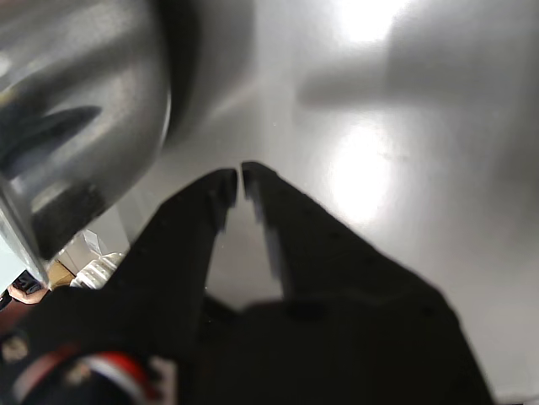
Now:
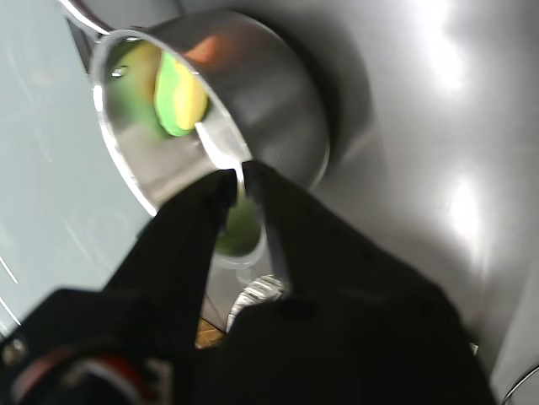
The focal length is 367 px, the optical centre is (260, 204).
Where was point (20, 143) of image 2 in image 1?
out of view
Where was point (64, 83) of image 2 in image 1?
out of view
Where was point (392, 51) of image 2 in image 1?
out of view
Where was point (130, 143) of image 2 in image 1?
out of view
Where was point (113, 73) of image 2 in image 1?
out of view
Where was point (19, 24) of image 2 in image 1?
out of view
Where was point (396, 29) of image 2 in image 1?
out of view
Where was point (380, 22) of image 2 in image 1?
out of view
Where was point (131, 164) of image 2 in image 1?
out of view
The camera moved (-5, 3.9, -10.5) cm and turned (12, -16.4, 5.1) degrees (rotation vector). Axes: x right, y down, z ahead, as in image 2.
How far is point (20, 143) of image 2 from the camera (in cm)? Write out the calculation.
Same point in image 1: out of view, so can't triangulate
Depth by eye ≈ 43.4 cm
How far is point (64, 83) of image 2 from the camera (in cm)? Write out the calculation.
Same point in image 1: out of view, so can't triangulate
Depth by eye ≈ 45.4 cm
